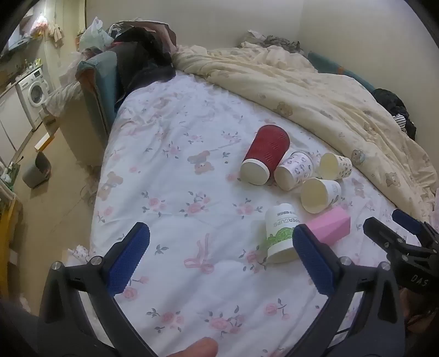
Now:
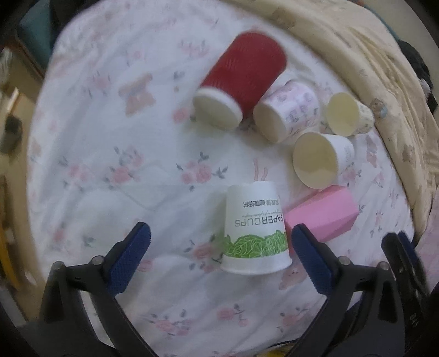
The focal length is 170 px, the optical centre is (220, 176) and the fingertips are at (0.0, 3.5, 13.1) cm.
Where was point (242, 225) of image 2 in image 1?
[278, 224]
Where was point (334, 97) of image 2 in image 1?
[322, 157]
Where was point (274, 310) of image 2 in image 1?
[309, 303]
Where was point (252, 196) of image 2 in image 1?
[281, 210]
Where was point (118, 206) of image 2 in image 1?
[192, 227]
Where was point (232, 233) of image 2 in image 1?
[273, 231]
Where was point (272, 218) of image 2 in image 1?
[294, 219]
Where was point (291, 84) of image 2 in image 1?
[294, 154]
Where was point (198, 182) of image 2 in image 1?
[246, 214]
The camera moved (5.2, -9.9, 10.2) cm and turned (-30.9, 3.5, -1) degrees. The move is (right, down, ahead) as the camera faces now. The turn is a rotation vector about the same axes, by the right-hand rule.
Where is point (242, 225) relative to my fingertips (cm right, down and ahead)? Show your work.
Match in image 1: (278, 224)
Lens distortion: small
With the camera's turn undone = (278, 224) rotated by (30.9, -3.5, 1) degrees = (266, 131)
Disparity in y = 131 − 225 = -94 px
Pixels from centre = 131 − 176 = -45 px
Depth = (focal length × move down − pixels from centre × move ahead) / disparity = (170 × (-9.9) − (-45) × 10.2) / (-94) = (-1683 − (-459)) / (-94) = -1224 / (-94) = 13.0 cm
Right of the camera ≈ 1.8 cm
Down from the camera ≈ 3.9 cm
Offset = (right, down, depth) − fingertips = (1.8, 3.9, 13.0) − (0.0, 3.5, 13.1) = (1.8, 0.4, -0.1) cm
Between the fingers? yes
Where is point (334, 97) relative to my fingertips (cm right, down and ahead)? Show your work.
Match in image 1: (322, 157)
Lens distortion: too large to triangulate
Estimated depth ≈ 20.0 cm
Right of the camera ≈ 17.9 cm
Down from the camera ≈ -12.5 cm
Offset = (right, down, depth) − fingertips = (17.9, -12.5, 20.0) − (0.0, 3.5, 13.1) = (17.9, -16.0, 6.9) cm
Between the fingers? no
